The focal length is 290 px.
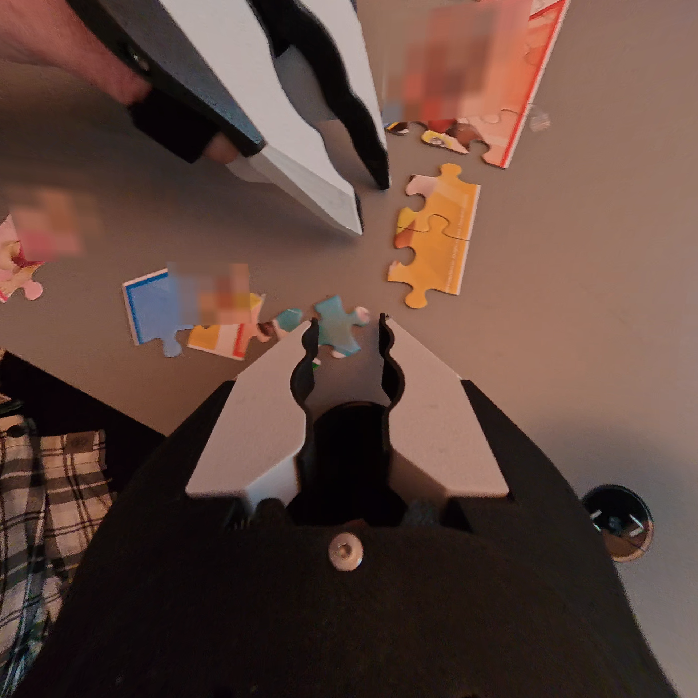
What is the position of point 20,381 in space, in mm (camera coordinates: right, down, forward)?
(-318, 31, 283)

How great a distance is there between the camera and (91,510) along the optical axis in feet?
0.891

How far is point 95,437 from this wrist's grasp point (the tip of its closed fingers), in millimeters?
295

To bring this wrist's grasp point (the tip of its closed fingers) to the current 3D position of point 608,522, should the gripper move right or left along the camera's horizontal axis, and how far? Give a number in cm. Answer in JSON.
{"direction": "right", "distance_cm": 12.6}

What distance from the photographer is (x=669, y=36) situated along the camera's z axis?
169 mm

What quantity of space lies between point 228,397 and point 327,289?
0.094 metres

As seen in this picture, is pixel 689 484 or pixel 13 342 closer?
pixel 689 484

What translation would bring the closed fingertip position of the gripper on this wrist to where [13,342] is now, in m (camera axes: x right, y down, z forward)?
(-0.192, 0.011, 0.015)

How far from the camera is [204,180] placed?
17.4 cm

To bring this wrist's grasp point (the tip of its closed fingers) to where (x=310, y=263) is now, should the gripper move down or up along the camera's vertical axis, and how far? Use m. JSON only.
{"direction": "up", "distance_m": 0.033}

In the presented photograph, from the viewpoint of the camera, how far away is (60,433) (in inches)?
10.89

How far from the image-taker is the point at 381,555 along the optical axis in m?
0.049

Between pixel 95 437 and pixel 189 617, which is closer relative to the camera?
pixel 189 617

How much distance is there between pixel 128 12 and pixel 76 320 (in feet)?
0.501

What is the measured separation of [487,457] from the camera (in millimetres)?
70

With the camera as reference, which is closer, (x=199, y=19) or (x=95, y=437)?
(x=199, y=19)

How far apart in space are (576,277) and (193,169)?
226mm

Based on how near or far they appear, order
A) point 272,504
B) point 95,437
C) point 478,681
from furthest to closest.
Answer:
1. point 95,437
2. point 272,504
3. point 478,681

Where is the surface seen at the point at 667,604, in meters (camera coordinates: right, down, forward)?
(0.149, 0.119, 0.137)

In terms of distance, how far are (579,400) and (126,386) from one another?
0.791 feet

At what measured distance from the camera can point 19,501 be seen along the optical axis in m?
0.248

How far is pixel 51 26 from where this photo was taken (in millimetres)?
87

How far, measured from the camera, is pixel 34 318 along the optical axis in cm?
16.8

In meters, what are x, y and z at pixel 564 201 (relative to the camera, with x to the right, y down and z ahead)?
(0.119, -0.082, 0.162)

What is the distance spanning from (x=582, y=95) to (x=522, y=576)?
0.800 ft

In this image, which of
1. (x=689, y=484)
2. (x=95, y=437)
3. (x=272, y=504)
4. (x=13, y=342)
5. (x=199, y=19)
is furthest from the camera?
(x=95, y=437)

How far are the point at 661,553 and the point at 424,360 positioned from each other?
0.158m
